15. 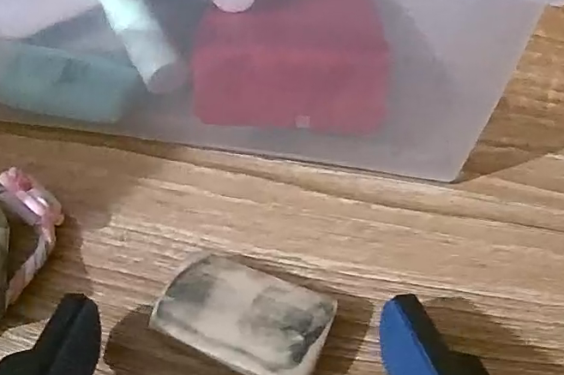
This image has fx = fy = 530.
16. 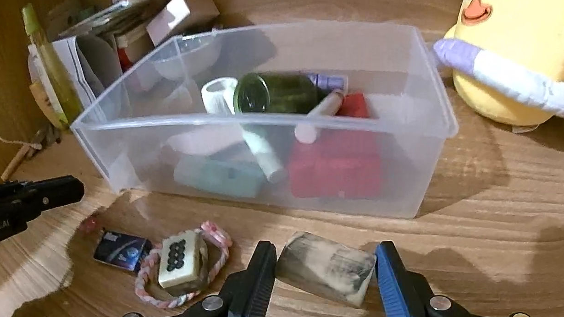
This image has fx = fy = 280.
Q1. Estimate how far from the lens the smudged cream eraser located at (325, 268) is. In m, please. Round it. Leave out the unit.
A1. 0.11

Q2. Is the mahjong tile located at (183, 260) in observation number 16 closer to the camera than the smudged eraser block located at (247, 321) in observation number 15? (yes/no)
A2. no

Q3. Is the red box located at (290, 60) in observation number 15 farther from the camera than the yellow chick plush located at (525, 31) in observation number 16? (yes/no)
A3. no

